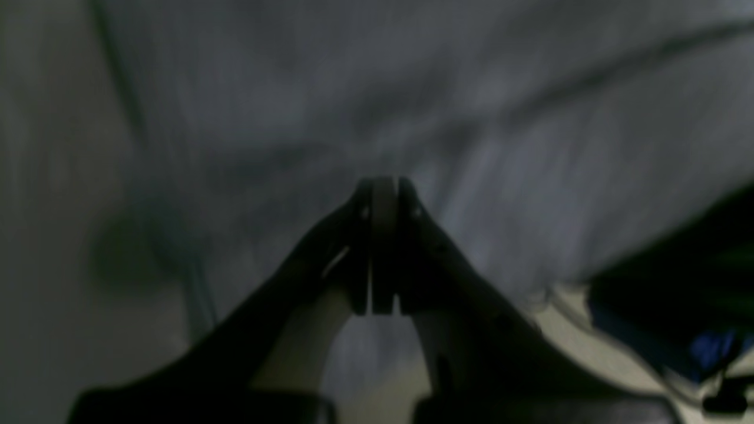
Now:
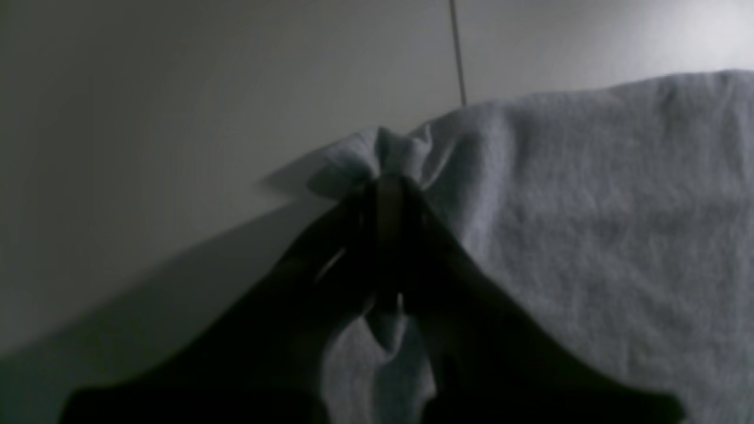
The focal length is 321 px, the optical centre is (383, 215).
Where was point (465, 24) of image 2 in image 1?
out of view
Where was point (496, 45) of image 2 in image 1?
out of view
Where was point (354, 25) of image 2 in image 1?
out of view
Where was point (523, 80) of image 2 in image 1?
out of view
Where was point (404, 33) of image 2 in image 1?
out of view
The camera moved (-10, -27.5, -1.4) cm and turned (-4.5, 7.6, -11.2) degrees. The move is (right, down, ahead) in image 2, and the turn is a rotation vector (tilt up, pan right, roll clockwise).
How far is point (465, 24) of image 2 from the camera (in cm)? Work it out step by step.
Match in image 1: out of view, so can't triangulate
Estimated depth ≈ 11.4 cm
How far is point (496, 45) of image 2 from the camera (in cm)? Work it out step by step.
Match in image 1: out of view, so can't triangulate
Estimated depth ≈ 11.6 cm
